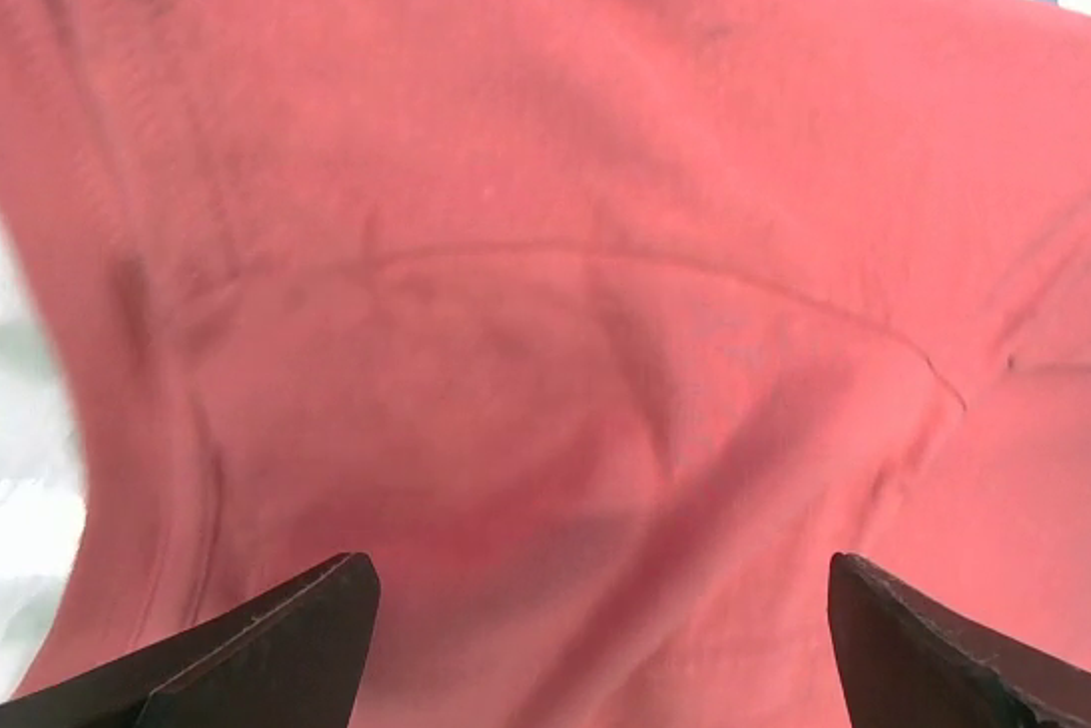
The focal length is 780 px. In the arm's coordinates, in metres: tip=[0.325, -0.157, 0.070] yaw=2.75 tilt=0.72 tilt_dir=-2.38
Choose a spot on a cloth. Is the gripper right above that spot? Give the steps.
Cloth: at (599, 292)
Spot straight below the gripper: (529, 495)
Offset right in the image ≈ 0.019 m
Offset up in the image ≈ 0.052 m
Image right, in the arm's axes = (cos(yaw), sin(yaw)) = (cos(2.75), sin(2.75)) = (-0.924, 0.382)
Image up, in the arm's axes = (-sin(yaw), cos(yaw)) = (-0.382, -0.924)
Move = offset right · image right + offset up · image up = 0.019 · (-0.924, 0.382) + 0.052 · (-0.382, -0.924) = (-0.037, -0.041) m
New position = tip + move = (0.325, -0.157) + (-0.037, -0.041) = (0.288, -0.198) m
Length of the move = √((-0.037)² + (-0.041)²) = 0.055 m
Lined up (within 0.02 m)? 0.055 ≥ 0.02, so no
